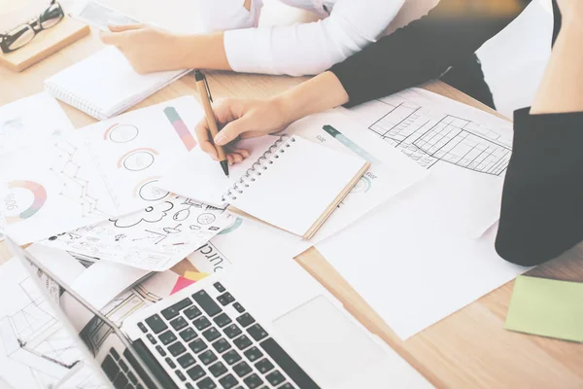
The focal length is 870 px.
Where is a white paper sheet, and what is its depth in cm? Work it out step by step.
Position in the image: (415, 264)
Edges: (316, 246), (526, 269)
Span in the image = sqrt((526 - 316)**2 + (269 - 246)**2) = 211 px
True span ~ 22.2 cm
Distance from the camera = focal length * true span / span in the image = 870 * 22.2 / 211 = 91.5 cm
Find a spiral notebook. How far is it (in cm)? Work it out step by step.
Position in the image: (273, 182)
Edges: (158, 182), (355, 182)
Span in the image = 355 - 158 = 197 px
True span ~ 22.7 cm
Distance from the camera = focal length * true span / span in the image = 870 * 22.7 / 197 = 100.2 cm
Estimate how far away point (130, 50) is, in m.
1.197
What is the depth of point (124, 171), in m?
1.058
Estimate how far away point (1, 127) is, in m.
1.148
